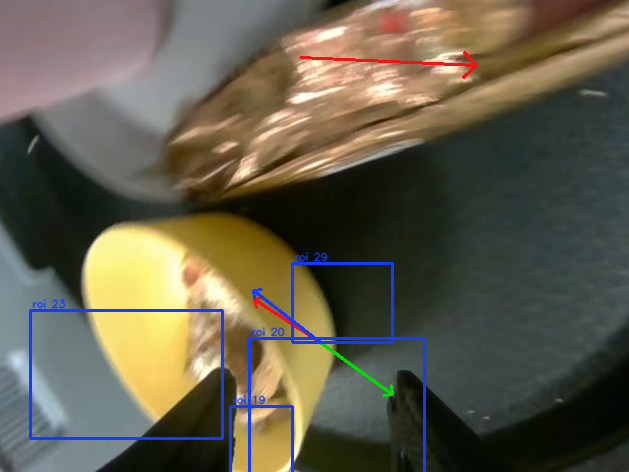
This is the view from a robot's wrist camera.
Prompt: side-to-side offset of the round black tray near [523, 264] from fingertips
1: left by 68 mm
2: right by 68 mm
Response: 2: right by 68 mm

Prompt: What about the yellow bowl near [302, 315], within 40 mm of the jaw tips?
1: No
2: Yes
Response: 1: No

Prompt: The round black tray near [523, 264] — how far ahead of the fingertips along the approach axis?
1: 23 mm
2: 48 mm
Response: 2: 48 mm

